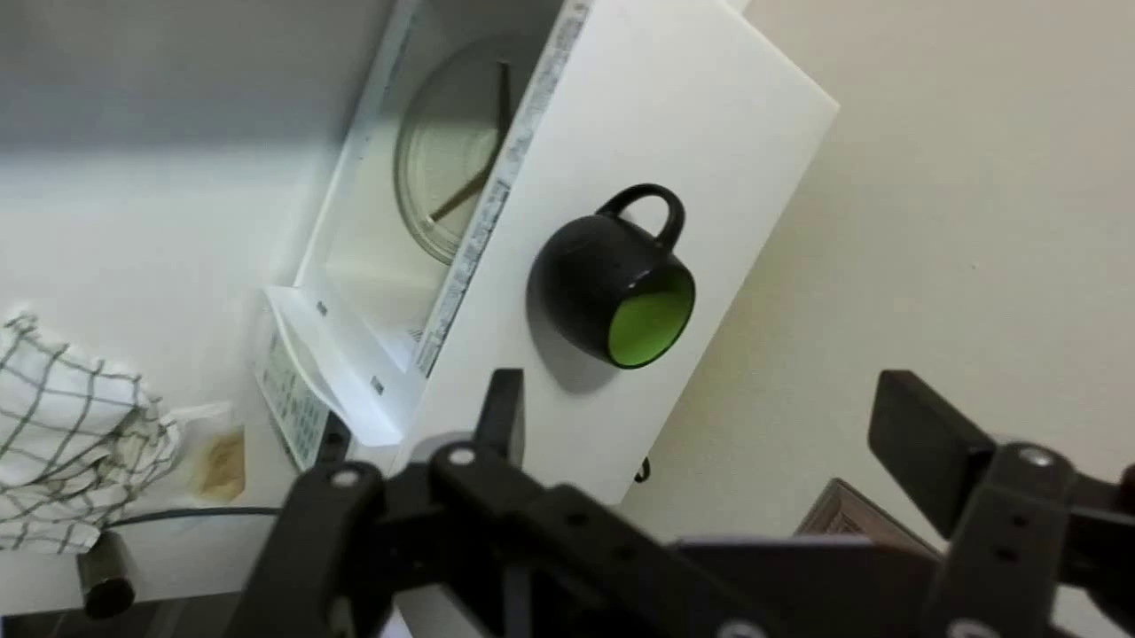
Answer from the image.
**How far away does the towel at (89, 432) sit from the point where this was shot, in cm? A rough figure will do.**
65 cm

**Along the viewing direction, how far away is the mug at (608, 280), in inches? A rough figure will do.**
18 in

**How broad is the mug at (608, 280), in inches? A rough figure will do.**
4 in

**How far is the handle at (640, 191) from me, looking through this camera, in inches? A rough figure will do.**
21 in

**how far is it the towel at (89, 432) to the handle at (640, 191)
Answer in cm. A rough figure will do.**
59 cm

